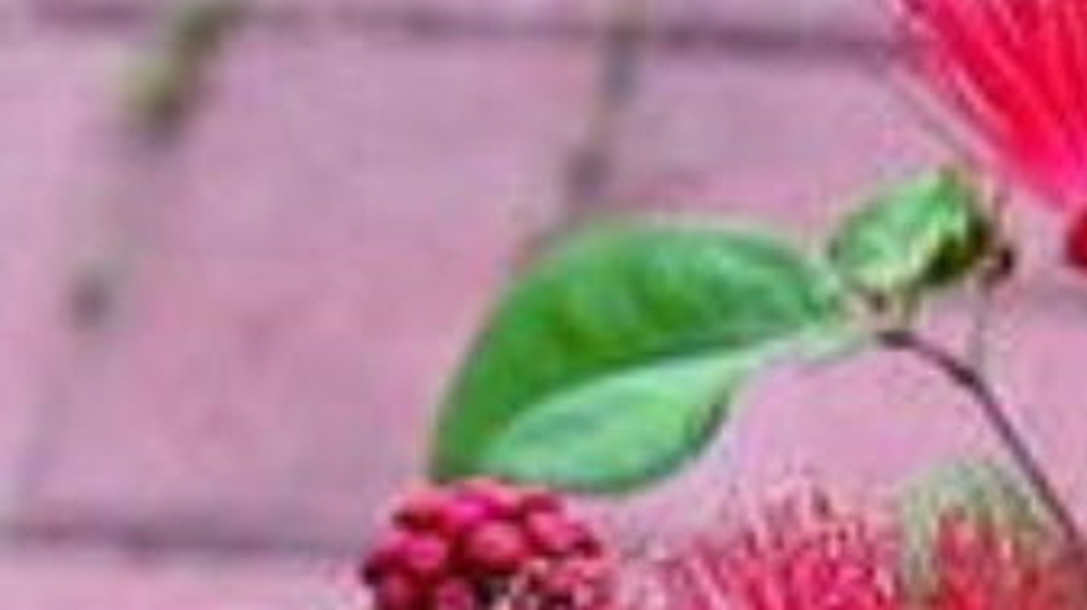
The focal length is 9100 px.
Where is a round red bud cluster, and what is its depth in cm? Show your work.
Location: (482, 576)
Opposite edges: (369, 589), (604, 559)
Span in pixels = √((604 - 369)² + (589 - 559)²) = 237 px
Real span ≈ 1.8 cm
Distance from the camera = focal length × real span / span in pixels = 9100 × 1.8 / 237 = 69.1 cm
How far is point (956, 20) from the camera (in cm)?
73.4
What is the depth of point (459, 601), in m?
0.680
